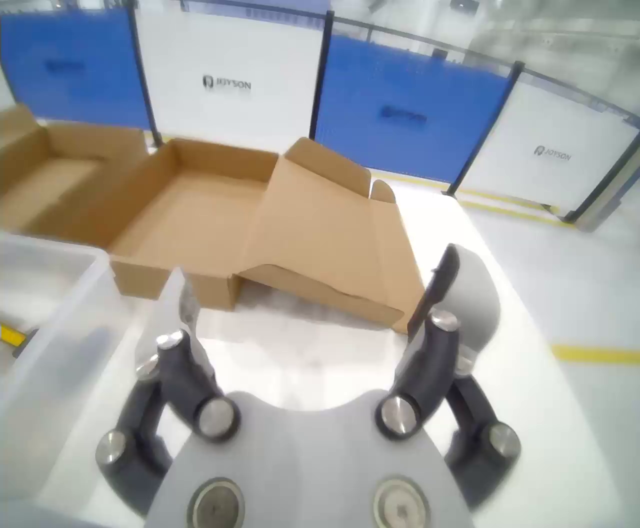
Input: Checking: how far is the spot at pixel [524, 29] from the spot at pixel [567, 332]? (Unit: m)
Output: 2.232 m
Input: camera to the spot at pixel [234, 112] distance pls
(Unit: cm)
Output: 205.5 cm
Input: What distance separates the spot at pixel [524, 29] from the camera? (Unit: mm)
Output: 1570 mm
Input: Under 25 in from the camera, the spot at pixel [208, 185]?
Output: yes
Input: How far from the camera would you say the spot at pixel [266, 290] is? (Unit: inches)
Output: 12.8 in
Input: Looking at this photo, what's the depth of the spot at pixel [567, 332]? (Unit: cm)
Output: 146.9 cm
